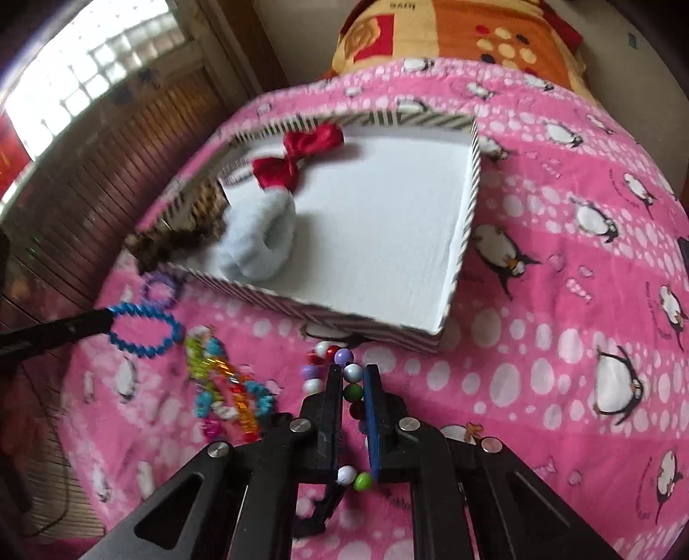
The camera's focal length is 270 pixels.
The camera is separated from the spot at 280,415 by 14.3 centimetres.
Between the spot at 189,393 and the spot at 334,415, the one more in the foreground is the spot at 334,415.
Comparing how far the spot at 493,435 and the spot at 176,420 are from the camera, the farther is the spot at 176,420.
The actual distance between the spot at 566,241 and the spot at 334,415 is close to 20.2 centimetres.
The straight-line distance between the spot at 349,214 and the spot at 189,393 is 18.9 centimetres.
The spot at 349,214 is at a depth of 20.6 centimetres.
